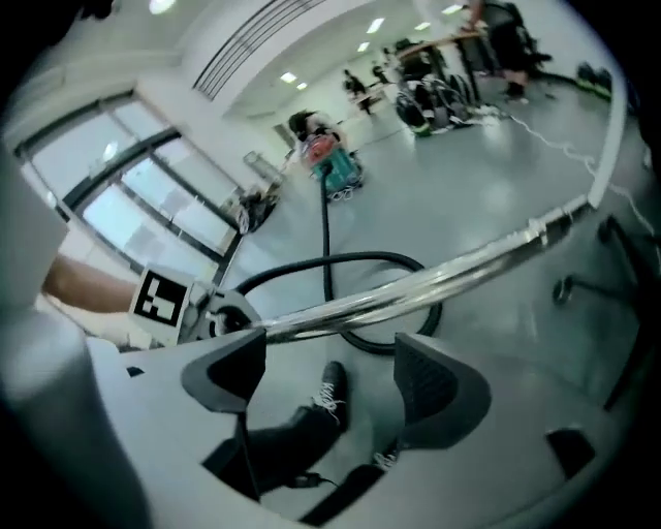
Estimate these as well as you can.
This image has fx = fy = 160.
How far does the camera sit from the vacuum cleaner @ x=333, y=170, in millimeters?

Somewhere near 1119 millimeters.

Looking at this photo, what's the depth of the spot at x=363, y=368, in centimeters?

48.4 centimeters from the camera.

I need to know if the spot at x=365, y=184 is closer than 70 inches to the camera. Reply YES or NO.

YES

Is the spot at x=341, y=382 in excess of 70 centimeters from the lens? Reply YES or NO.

NO

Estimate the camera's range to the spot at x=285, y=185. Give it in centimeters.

About 324.3 centimeters from the camera.

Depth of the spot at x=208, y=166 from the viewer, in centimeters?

Its depth is about 261.2 centimeters.

